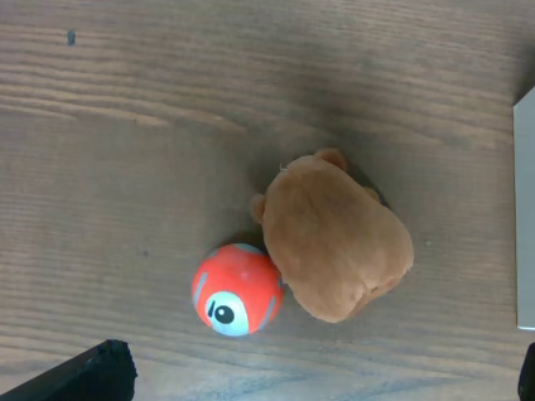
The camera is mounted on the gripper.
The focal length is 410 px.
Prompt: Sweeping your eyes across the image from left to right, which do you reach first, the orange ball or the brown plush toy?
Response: the orange ball

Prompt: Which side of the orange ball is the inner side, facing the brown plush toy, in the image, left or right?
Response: right

